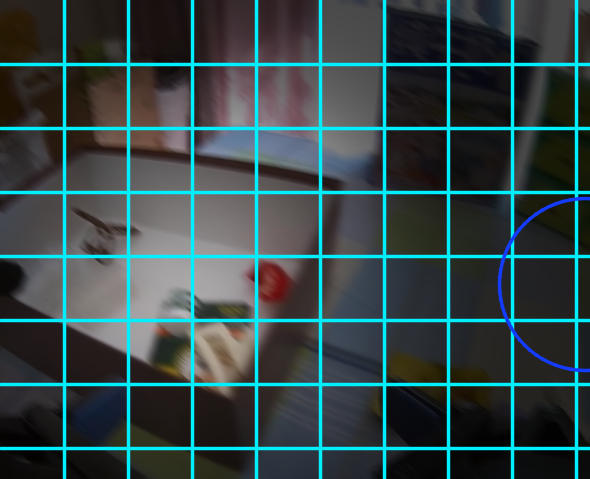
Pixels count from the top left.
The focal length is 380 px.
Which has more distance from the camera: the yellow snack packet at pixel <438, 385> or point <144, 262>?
point <144, 262>
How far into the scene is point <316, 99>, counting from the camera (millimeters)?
around 1501 mm
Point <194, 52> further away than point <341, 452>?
yep
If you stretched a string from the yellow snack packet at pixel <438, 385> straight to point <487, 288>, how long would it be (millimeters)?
around 174 mm
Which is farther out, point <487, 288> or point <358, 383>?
point <487, 288>
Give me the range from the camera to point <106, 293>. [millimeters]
around 362 mm
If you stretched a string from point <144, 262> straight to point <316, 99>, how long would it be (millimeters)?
around 1256 mm
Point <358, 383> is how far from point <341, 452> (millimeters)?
around 69 mm
